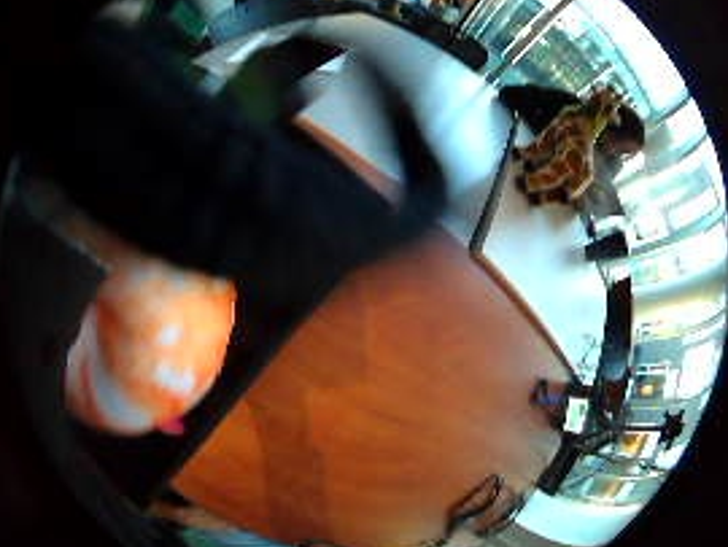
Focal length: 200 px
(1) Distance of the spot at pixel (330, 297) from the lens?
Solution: 23.1cm.
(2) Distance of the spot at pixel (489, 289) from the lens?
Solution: 30.5cm.
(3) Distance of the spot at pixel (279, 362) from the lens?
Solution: 20.5cm.
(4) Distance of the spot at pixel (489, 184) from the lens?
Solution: 35.5cm.
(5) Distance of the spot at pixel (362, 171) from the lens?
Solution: 26.9cm.
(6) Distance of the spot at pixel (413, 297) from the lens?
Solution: 26.2cm.
